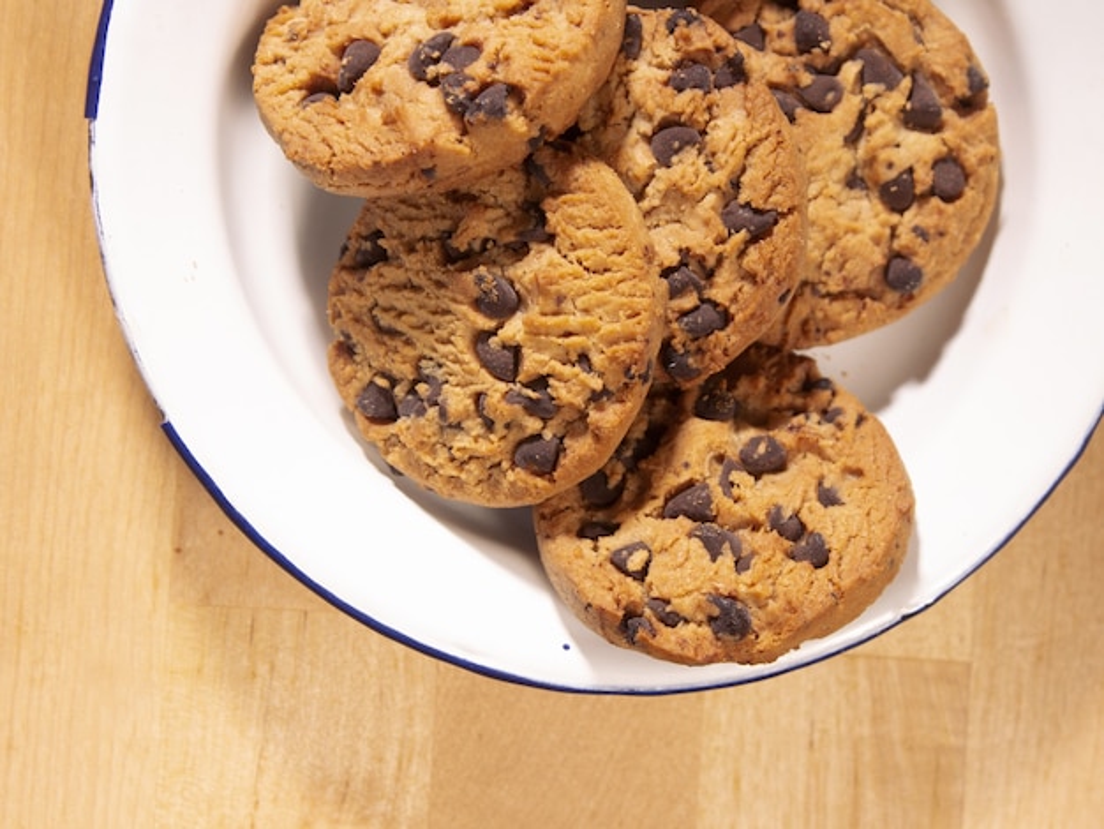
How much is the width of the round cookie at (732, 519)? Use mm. Roughly 65 millimeters.
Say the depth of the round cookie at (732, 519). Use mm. Roughly 321 millimeters.
